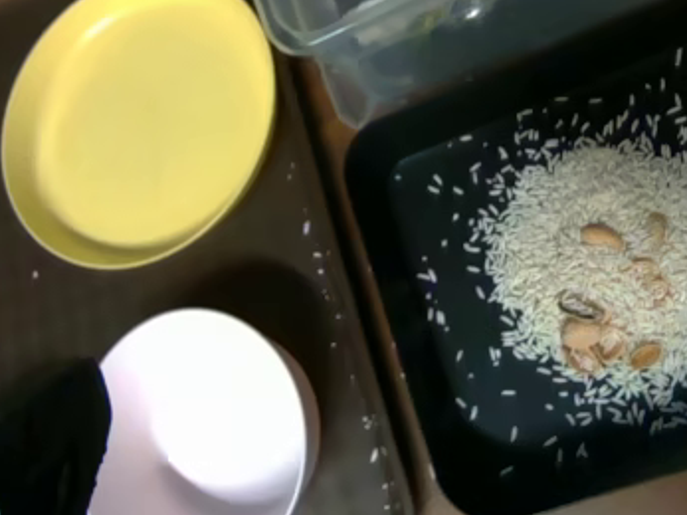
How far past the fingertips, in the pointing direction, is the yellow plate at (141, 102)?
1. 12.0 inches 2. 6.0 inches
1
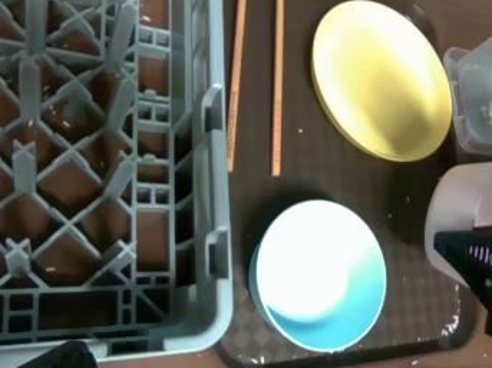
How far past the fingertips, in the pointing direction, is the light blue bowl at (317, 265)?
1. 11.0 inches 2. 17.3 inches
1
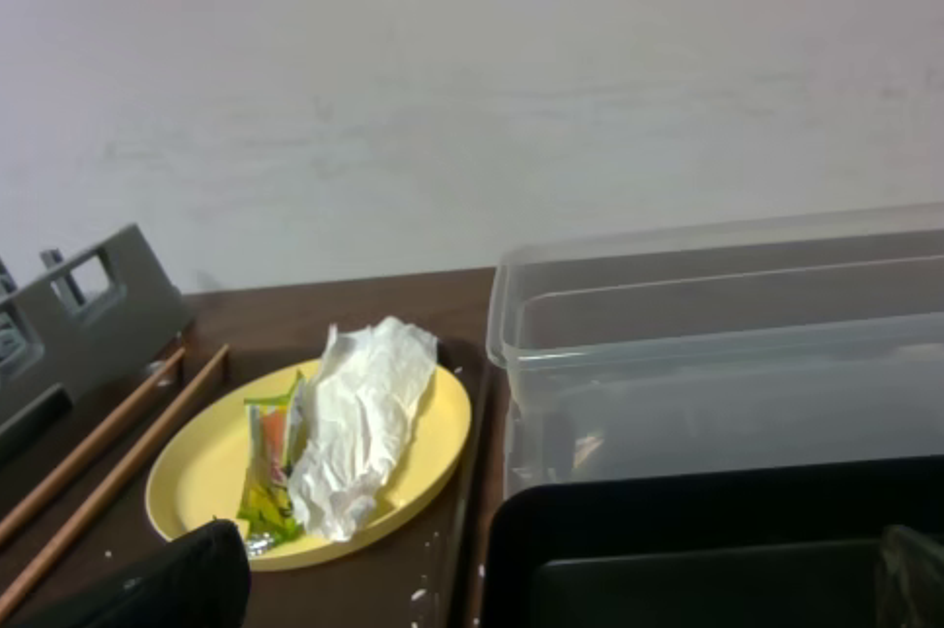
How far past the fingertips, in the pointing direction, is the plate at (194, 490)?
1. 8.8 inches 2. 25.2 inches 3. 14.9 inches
1
